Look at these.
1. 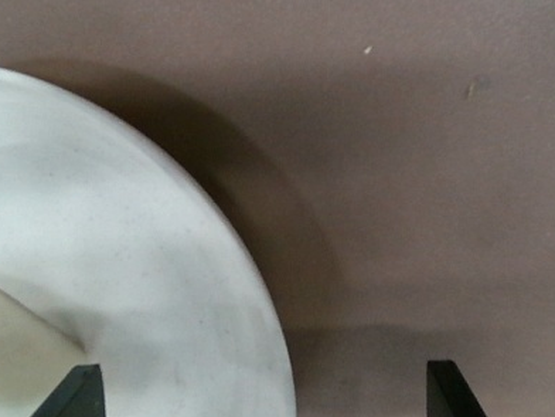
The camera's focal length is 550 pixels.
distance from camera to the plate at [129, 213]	176 millimetres
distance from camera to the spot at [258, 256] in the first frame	174 millimetres
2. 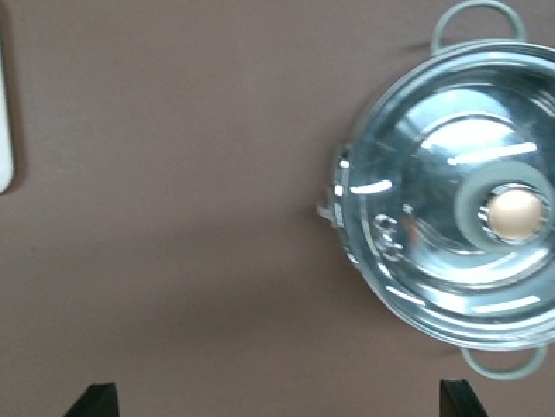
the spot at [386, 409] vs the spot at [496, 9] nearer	the spot at [496, 9]
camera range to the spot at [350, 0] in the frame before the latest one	142 millimetres
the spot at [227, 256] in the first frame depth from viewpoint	167 millimetres
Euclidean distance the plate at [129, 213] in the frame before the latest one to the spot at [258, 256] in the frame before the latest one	43 millimetres
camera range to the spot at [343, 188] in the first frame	160 millimetres
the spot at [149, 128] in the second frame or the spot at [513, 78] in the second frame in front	the spot at [513, 78] in the second frame
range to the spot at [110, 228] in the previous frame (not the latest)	180 millimetres
